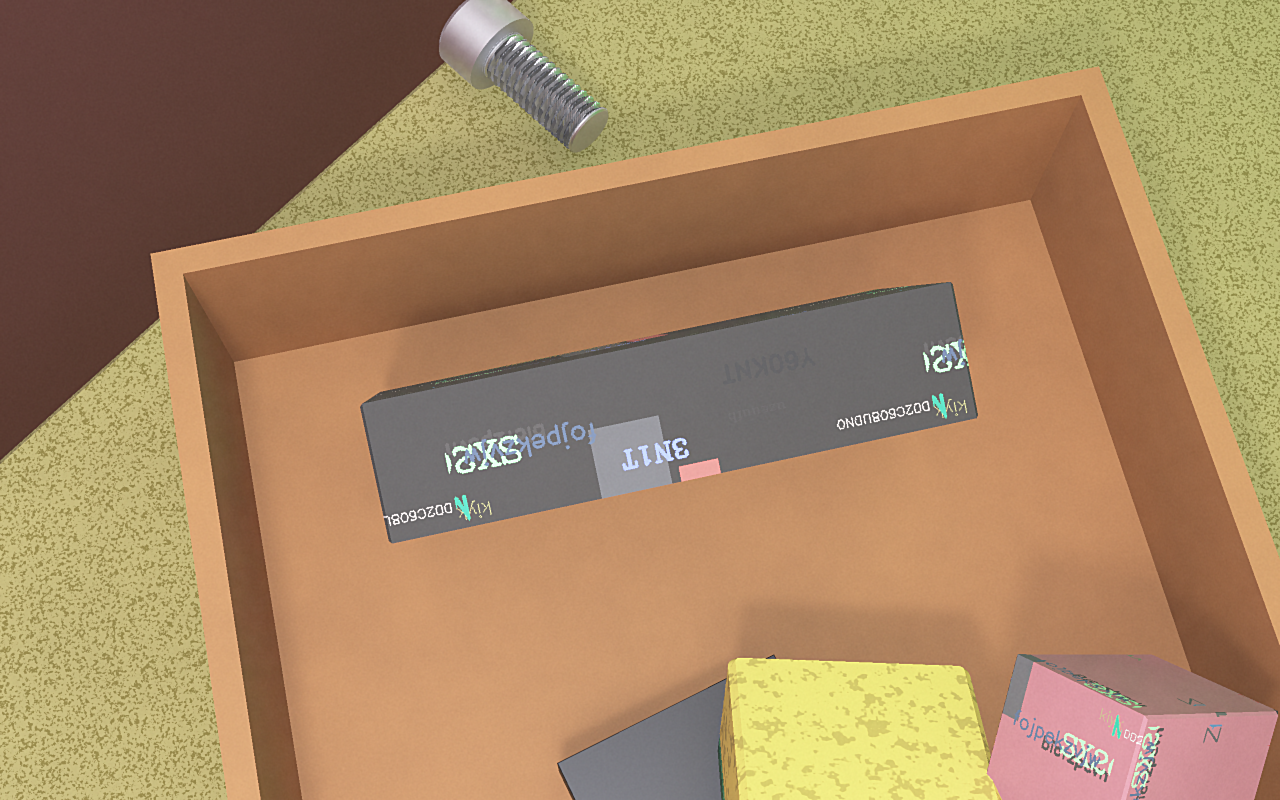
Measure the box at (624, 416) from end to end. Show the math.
Real span ≈ 16.9 cm
Edge pixels: (374, 470), (963, 344)
Span in pixels = √((963 - 374)² + (470 - 344)²) = 602 px
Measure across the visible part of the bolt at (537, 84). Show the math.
Real span ≈ 6.6 cm
Edge pixels: (454, 11), (596, 137)
Span in pixels = √((596 - 454)² + (137 - 11)²) = 190 px
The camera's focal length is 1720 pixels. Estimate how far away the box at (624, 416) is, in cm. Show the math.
Distance from the camera = focal length × real span / span in pixels = 1720 × 16.9 / 602 = 48.3 cm
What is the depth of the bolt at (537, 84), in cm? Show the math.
Distance from the camera = focal length × real span / span in pixels = 1720 × 6.6 / 190 = 59.7 cm
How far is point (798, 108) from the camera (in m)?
0.62
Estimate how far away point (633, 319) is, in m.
0.59
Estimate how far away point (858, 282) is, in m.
0.59
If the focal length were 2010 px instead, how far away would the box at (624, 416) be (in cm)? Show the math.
Distance from the camera = focal length × real span / span in pixels = 2010 × 16.9 / 602 = 56.4 cm
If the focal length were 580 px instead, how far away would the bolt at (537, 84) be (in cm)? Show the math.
Distance from the camera = focal length × real span / span in pixels = 580 × 6.6 / 190 = 20.1 cm
